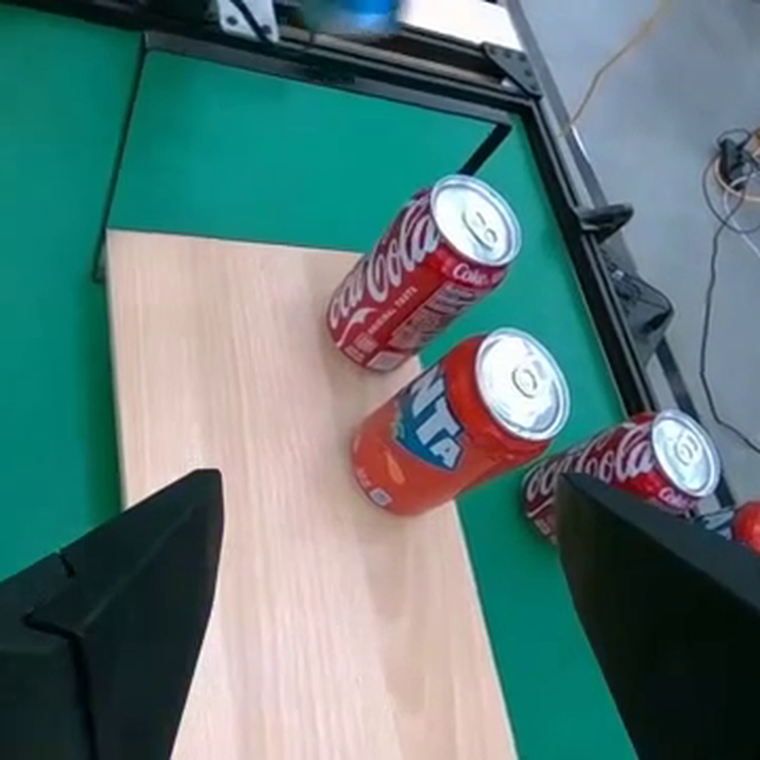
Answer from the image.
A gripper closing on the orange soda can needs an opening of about 5.9 centimeters.
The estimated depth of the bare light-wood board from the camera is 35.4 centimeters.
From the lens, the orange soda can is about 31.1 centimeters away.
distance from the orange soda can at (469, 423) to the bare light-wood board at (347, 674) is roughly 15.0 centimeters
